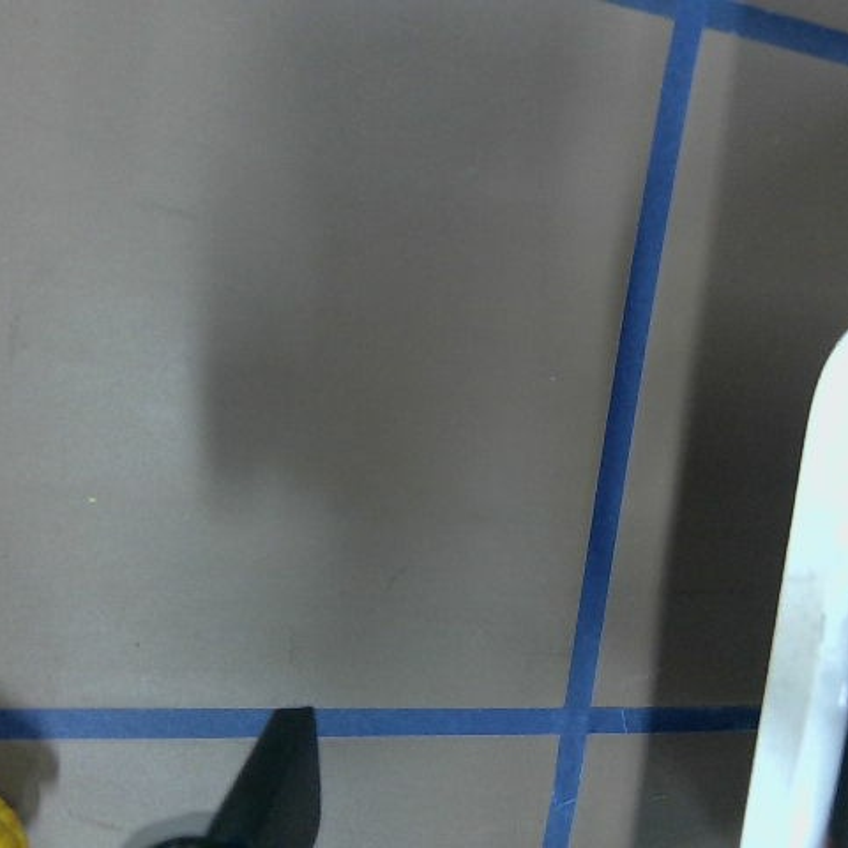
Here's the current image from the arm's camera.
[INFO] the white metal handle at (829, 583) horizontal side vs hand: right
